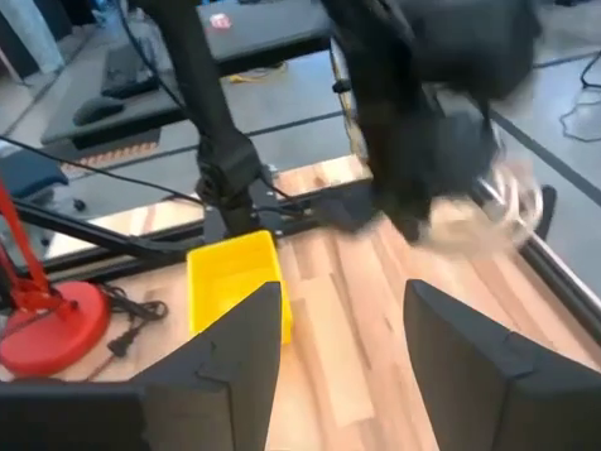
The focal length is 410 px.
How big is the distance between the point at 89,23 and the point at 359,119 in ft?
20.443

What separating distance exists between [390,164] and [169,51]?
0.297m

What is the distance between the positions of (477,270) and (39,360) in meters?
0.576

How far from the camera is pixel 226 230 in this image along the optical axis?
63.5 cm

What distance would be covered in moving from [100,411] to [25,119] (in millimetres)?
4444

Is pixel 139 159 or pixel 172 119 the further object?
pixel 139 159

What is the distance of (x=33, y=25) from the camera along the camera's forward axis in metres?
4.484

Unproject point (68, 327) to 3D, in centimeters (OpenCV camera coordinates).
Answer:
(-31.0, 13.7, 54.8)

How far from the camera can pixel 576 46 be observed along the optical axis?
2.983 m

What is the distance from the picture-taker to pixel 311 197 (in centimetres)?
69.3

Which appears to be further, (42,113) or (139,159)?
(42,113)

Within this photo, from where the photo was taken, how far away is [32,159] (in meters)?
1.977

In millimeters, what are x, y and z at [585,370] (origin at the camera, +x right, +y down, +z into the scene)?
(44, 22, 62)

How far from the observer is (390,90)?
297mm

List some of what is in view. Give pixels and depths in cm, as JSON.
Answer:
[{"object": "yellow bin", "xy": [232, 274], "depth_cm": 58.6}]

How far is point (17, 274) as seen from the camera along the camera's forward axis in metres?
0.516

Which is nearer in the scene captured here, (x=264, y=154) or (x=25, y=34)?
(x=264, y=154)

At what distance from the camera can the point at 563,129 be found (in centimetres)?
223.1
